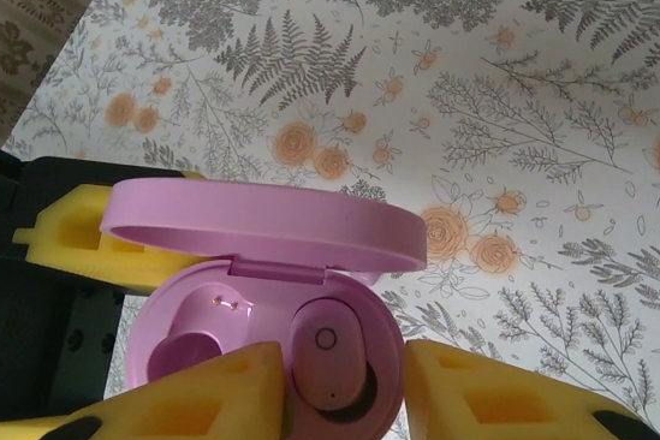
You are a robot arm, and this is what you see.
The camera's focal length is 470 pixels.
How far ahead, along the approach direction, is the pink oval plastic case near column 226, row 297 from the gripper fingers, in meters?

0.014 meters.

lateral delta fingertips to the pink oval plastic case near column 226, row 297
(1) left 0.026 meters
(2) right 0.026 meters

1

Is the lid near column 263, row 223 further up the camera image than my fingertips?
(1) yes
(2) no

1

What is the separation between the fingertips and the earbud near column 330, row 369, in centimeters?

0.3 centimeters.

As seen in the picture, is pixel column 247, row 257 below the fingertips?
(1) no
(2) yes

1

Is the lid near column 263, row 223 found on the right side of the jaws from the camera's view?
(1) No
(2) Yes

1

